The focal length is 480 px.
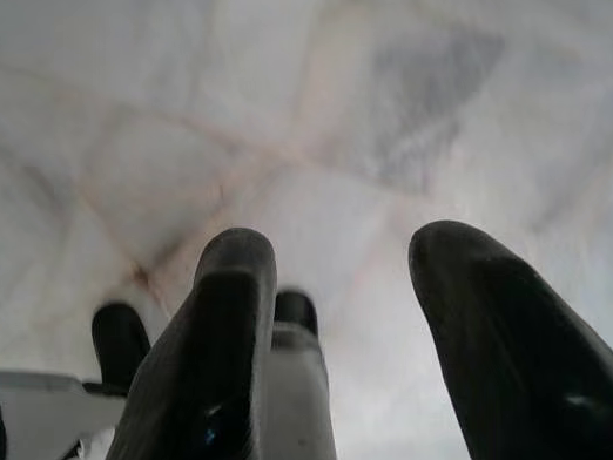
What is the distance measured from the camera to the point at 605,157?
64.8 centimetres

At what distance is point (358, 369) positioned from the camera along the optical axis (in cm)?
63.5

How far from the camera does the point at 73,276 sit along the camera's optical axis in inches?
24.95

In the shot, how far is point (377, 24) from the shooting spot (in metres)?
0.653

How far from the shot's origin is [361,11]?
2.145 feet

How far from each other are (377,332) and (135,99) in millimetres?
466

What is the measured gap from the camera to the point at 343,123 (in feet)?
2.121

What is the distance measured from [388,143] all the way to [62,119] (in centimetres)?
46.1

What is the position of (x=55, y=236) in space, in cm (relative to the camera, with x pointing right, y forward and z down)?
(-35.0, 63.6, 0.9)

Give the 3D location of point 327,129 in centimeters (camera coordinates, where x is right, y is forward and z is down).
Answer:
(2.8, 64.6, -13.8)

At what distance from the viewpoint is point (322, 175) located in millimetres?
643

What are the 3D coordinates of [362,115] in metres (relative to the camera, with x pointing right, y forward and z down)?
(0.076, 0.647, -0.157)

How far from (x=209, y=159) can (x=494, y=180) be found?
1.275ft

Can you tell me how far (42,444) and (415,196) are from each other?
19.67 inches

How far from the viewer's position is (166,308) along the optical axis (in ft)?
2.086

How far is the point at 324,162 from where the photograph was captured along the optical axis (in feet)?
2.113

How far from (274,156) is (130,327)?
0.987 ft

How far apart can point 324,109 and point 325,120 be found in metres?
0.015
